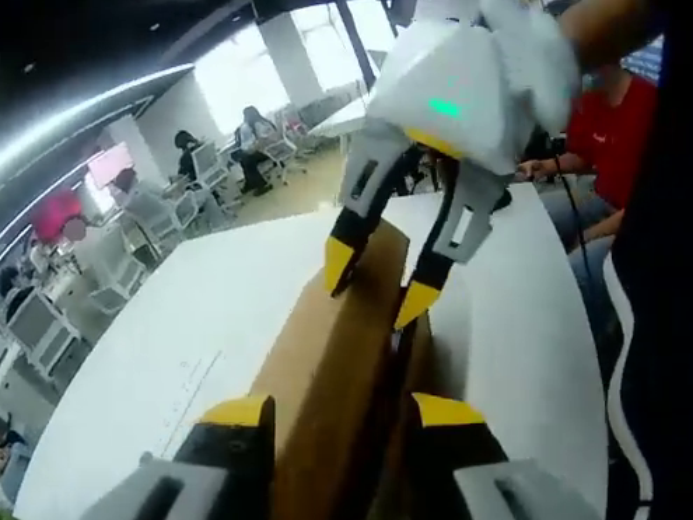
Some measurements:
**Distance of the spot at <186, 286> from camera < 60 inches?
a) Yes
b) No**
a)

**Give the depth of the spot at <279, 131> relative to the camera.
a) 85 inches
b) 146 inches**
b)

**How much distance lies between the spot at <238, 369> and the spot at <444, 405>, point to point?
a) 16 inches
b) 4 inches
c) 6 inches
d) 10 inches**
a)

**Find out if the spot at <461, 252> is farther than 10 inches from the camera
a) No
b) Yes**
a)

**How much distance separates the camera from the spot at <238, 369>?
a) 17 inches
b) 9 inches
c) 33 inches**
a)

